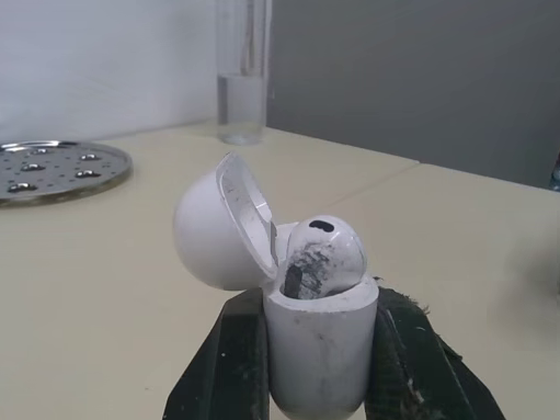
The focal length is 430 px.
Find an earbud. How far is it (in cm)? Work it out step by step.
Position in the image: (326, 257)
Edge pixels: (324, 216), (324, 296)
Apparent span = 296 - 216 = 80 px
Physical span ~ 1.4 cm
Distance from the camera = focal length * physical span / apparent span = 430 * 1.4 / 80 = 7.5 cm
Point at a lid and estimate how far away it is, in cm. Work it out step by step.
Position in the image: (224, 227)
Edge pixels: (198, 180), (252, 286)
Apparent span = sqrt((252 - 198)**2 + (286 - 180)**2) = 119 px
Physical span ~ 2.1 cm
Distance from the camera = focal length * physical span / apparent span = 430 * 2.1 / 119 = 7.6 cm
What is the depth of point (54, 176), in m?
0.446
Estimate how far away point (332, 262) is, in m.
0.073
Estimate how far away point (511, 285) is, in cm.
32.3
